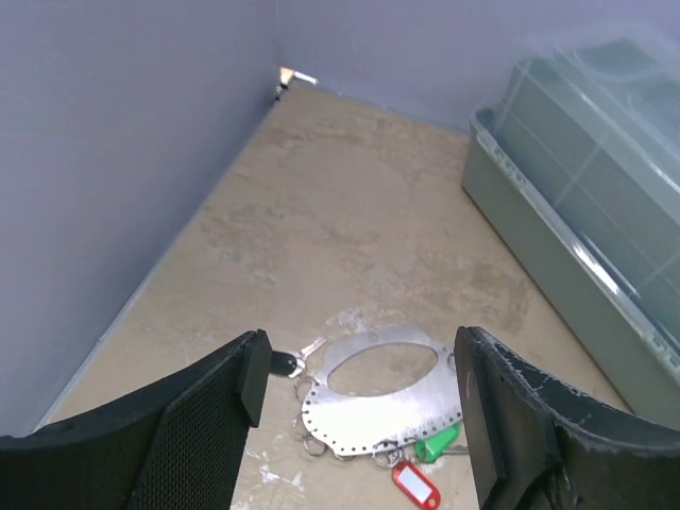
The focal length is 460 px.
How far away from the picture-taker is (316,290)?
1.642 feet

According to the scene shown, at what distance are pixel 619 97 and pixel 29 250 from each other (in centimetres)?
51.1

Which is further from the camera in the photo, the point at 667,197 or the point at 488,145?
the point at 488,145

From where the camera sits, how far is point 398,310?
492 millimetres

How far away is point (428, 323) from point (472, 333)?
0.359 meters

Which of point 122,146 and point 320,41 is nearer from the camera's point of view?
point 122,146

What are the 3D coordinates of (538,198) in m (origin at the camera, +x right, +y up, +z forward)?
(0.201, 0.058, 0.446)

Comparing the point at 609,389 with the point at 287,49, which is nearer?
the point at 609,389

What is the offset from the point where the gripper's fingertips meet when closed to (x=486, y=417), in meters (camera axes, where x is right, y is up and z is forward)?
(0.029, -0.016, -0.035)

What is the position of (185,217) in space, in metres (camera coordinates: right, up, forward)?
(-0.178, 0.044, 0.557)

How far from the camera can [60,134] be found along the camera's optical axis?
380 millimetres

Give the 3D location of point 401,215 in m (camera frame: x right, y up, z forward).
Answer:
(0.078, 0.050, 0.568)

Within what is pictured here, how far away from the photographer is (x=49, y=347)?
1.415 ft

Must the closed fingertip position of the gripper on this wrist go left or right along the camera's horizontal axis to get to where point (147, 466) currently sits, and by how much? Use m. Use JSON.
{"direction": "left", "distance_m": 0.040}

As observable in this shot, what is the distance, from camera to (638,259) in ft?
1.211

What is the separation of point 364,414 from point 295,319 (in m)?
0.120

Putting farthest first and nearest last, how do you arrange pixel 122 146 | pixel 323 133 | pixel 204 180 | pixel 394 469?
pixel 323 133
pixel 204 180
pixel 122 146
pixel 394 469

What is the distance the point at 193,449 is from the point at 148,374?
1.256 feet

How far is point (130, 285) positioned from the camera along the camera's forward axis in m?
0.495

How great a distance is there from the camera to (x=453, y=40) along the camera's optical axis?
1.966 ft

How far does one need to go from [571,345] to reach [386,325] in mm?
205

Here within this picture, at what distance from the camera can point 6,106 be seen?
1.095ft

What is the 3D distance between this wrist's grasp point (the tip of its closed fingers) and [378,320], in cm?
34.0

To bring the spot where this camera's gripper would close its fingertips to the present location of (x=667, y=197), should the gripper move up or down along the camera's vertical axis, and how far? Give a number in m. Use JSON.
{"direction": "up", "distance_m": 0.071}

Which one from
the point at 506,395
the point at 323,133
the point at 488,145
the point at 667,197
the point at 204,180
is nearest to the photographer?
the point at 506,395

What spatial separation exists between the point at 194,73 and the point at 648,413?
588 millimetres

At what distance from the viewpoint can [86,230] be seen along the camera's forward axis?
1.430 ft
